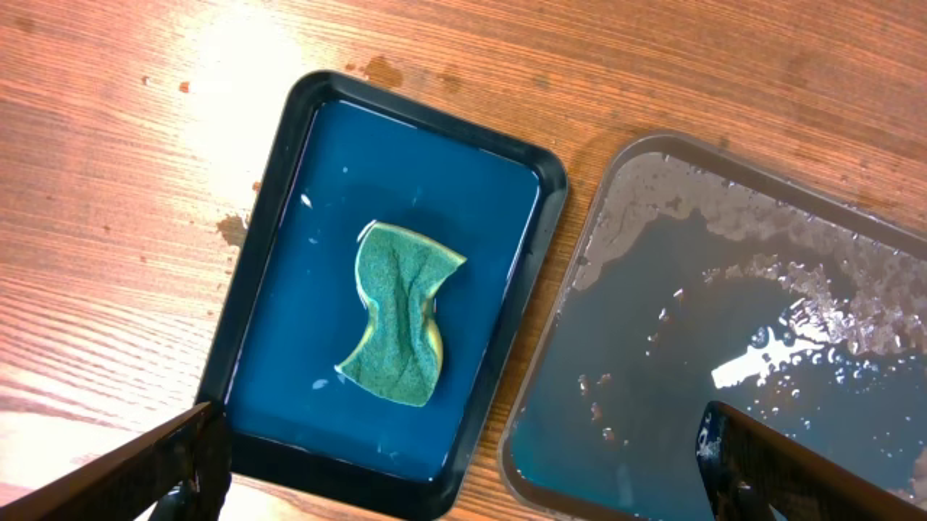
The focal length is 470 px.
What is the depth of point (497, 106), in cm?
33.9
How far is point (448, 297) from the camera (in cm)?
34.7
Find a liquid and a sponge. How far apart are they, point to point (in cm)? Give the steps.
Liquid: pixel (387, 172), depth ≈ 33.4 cm
Sponge: pixel (403, 265), depth ≈ 31.2 cm
Gap in the image plane ≈ 6.7 cm
Depth gap = 33.4 − 31.2 = 2.2 cm
Total distance = √(gap in the image plane² + depth gap²) = √(6.7² + 2.2²) = 7.1 cm
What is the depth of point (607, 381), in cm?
36.4
